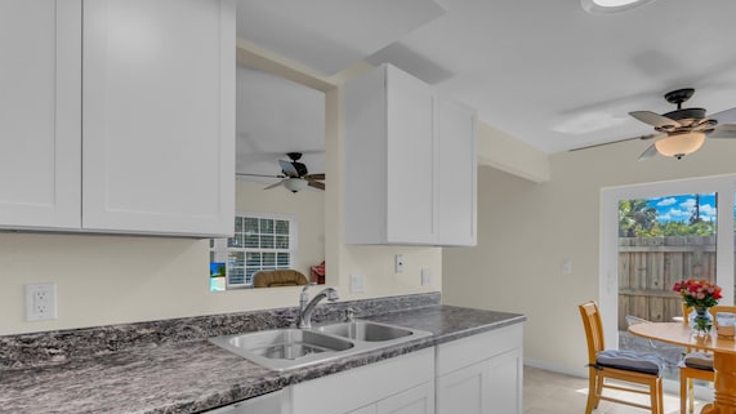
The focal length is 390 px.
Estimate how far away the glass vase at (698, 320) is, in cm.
260.0
